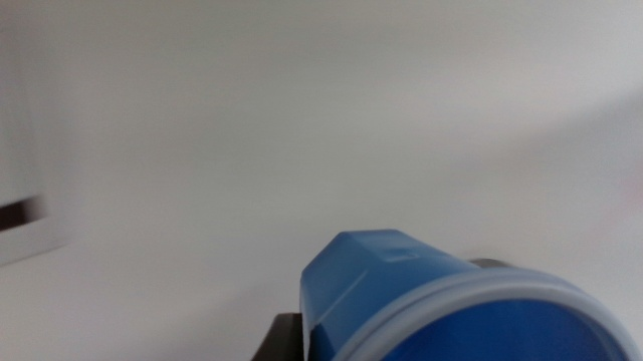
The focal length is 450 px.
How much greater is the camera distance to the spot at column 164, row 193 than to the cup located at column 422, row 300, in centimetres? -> around 8.2 cm
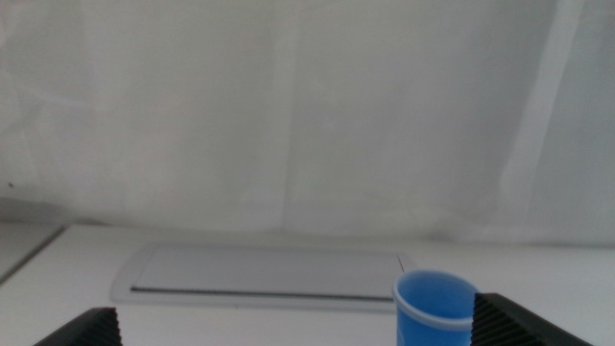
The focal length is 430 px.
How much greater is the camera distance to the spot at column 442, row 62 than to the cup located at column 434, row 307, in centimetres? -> around 15.1 cm
